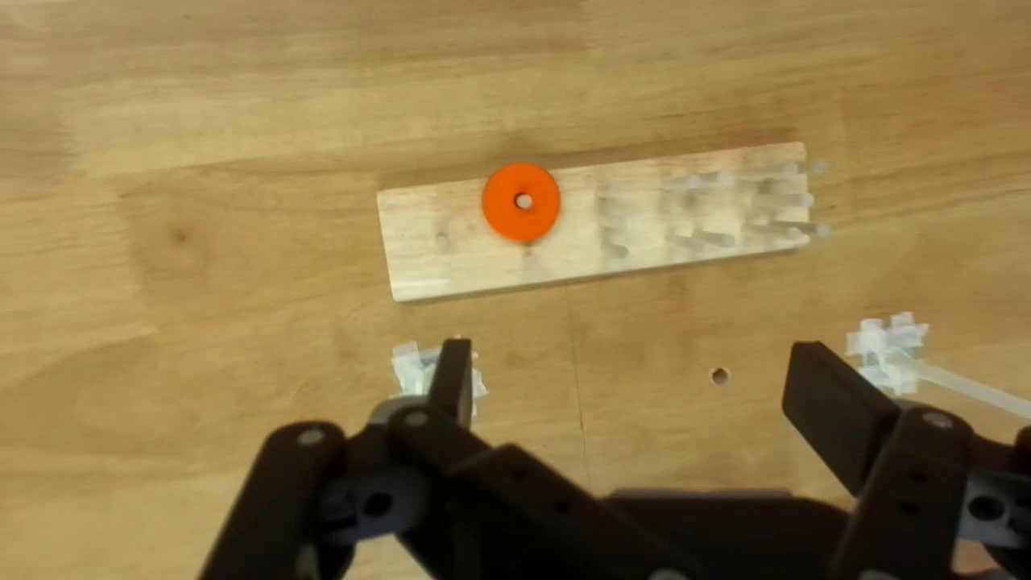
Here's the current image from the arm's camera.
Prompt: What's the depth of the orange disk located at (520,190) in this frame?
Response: 27.7 centimeters or so.

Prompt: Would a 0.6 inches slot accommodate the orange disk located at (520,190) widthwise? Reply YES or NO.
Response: NO.

